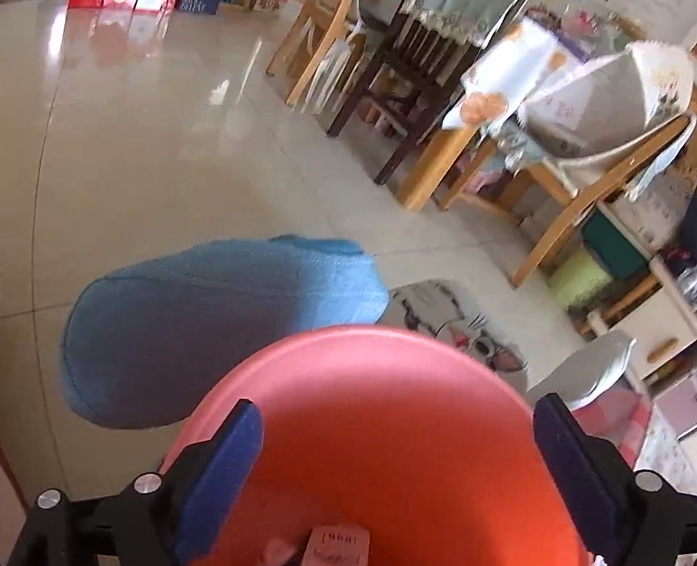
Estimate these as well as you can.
Operator: Find the distance between pixel (624, 181) and the camera.
Robot: The camera is 101.5 cm from pixel (624, 181).
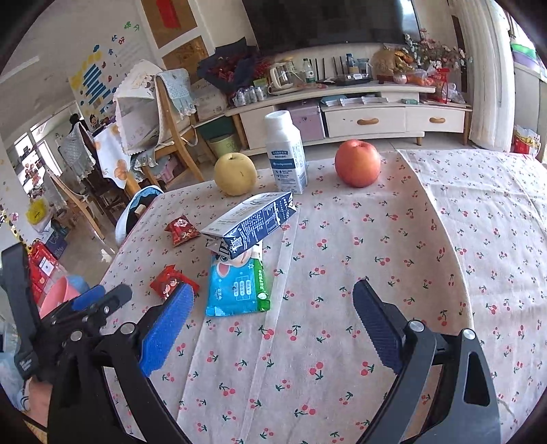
Operator: Find the distance between pixel (142, 82) and the camera.
Robot: The camera is 89.8 cm from pixel (142, 82).
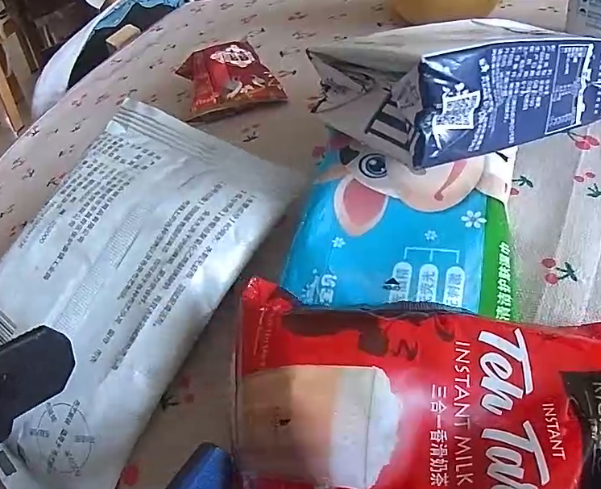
Operator: Find the distance between pixel (337, 164) and the camera.
Robot: The camera is 15.9 cm from pixel (337, 164).
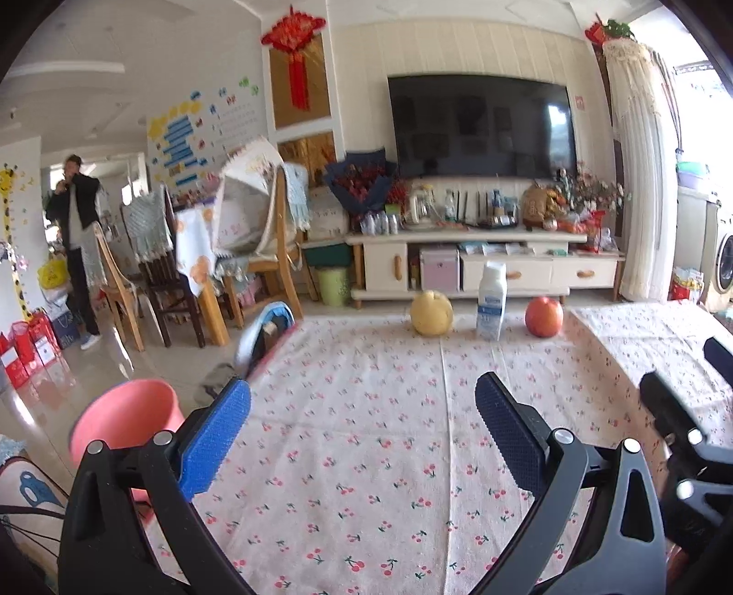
Operator: Find the distance between pixel (365, 182) and the camera.
Robot: The camera is 150.1 cm from pixel (365, 182).
